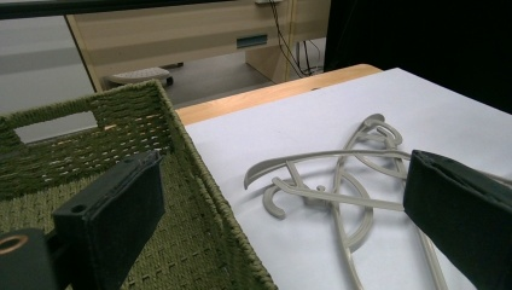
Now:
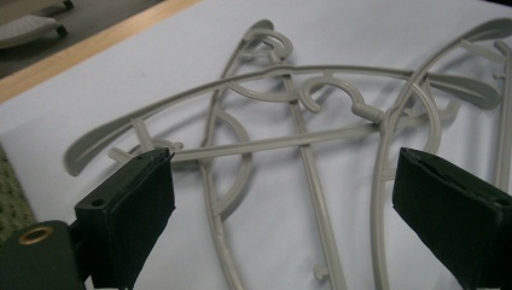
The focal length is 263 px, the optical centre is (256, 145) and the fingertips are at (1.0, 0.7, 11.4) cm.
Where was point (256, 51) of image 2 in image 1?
[370, 135]
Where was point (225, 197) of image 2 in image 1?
[352, 236]
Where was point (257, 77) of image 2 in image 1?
[377, 155]
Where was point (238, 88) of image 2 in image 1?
[363, 159]
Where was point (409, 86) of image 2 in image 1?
out of view
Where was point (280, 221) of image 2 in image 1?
[396, 268]
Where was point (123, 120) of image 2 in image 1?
[283, 159]
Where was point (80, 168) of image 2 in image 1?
[248, 184]
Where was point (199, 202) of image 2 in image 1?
[329, 235]
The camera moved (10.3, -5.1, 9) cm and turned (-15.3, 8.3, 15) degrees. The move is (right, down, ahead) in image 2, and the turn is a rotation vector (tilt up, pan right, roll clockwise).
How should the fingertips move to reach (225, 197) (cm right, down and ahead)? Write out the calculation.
In image 1: (352, 236)
Lens distortion: small
Corrected for the turn = (352, 236) rotated by (15.3, -8.3, -15) degrees = (318, 140)
Disparity in x = 318 - 225 = 93 px
Pixels from centre = 318 - 256 = 62 px
Depth = (focal length × move right - pixels from centre × move ahead) / disparity = (263 × 10.3 - 62 × 9) / 93 = (2708.9 - 558) / 93 = 2150.9 / 93 = 23.1 cm
Right of the camera = (x - centre x) × depth / focal length = (225 - 256) × 23.1 / 263 = -2.7 cm
Down from the camera = (y - centre y) × depth / focal length = (197 - 145) × 23.1 / 263 = 4.6 cm
Offset = (right, down, depth) - fingertips = (-2.7, 4.6, 23.1) - (1.0, 0.7, 11.4) = (-3.7, 3.9, 11.7) cm
Between the fingers? no
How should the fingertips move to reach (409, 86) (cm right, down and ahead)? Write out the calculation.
In image 1: out of view, so can't triangulate
Estimated depth ≈ 28.7 cm
Right of the camera ≈ 16.9 cm
Down from the camera ≈ -6.5 cm
Offset = (right, down, depth) - fingertips = (16.9, -6.5, 28.7) - (1.0, 0.7, 11.4) = (15.9, -7.2, 17.3) cm
Between the fingers? no
